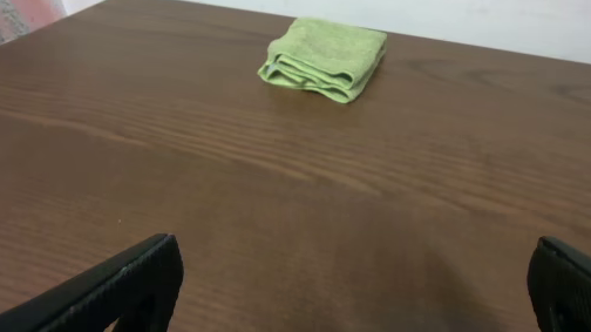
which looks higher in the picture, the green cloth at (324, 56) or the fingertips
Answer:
The green cloth at (324, 56) is higher in the picture.
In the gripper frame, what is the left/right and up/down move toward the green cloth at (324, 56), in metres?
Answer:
It's 0.035 metres left and 0.060 metres down.
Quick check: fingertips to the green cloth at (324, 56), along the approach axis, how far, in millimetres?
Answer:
That'd be 375 millimetres.
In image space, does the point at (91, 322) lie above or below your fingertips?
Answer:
In the photo, the point at (91, 322) is below the fingertips.
